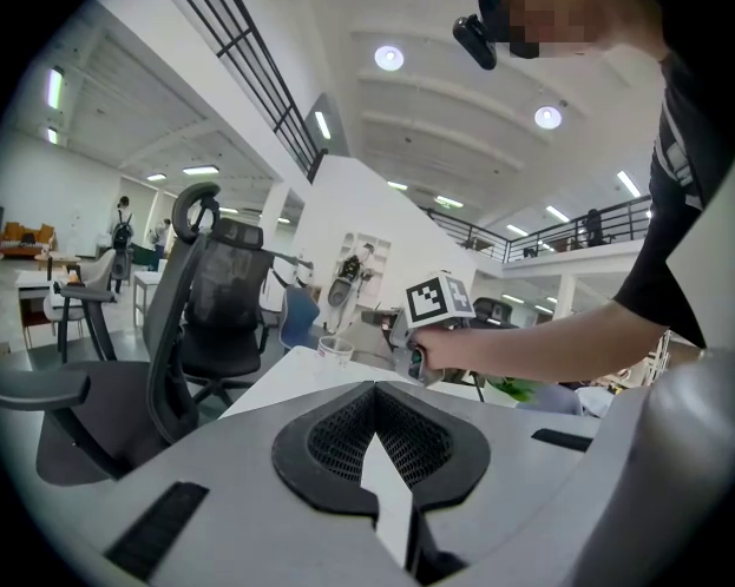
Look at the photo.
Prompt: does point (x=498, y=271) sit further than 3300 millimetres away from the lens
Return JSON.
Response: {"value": true}

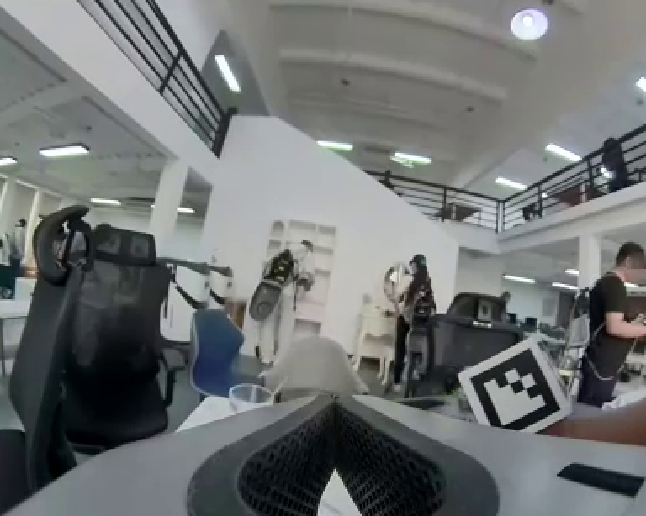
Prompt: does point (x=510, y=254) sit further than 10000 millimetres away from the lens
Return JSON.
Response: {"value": false}

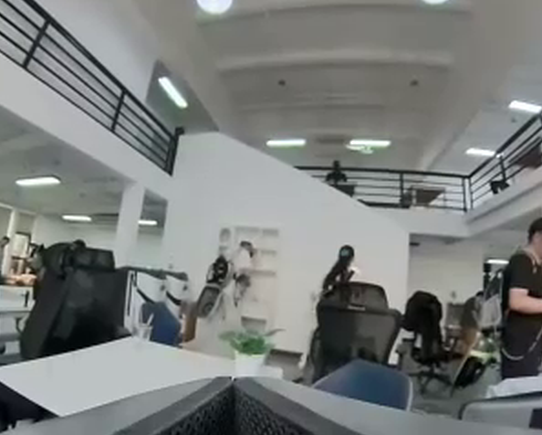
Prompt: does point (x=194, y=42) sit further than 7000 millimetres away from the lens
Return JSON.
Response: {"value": false}

